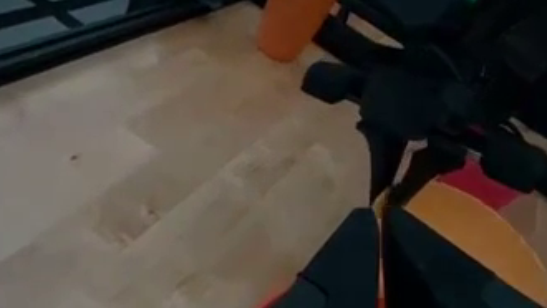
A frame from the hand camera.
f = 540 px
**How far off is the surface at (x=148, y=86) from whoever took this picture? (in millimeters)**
Around 530 millimeters.

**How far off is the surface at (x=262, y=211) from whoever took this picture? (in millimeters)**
Around 463 millimeters.

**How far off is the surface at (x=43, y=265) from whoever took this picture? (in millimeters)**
Around 352 millimeters.

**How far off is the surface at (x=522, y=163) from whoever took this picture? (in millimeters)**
Around 358 millimeters.

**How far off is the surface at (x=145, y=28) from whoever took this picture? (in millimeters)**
Around 592 millimeters.

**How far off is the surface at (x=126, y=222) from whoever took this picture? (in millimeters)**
Around 401 millimeters.

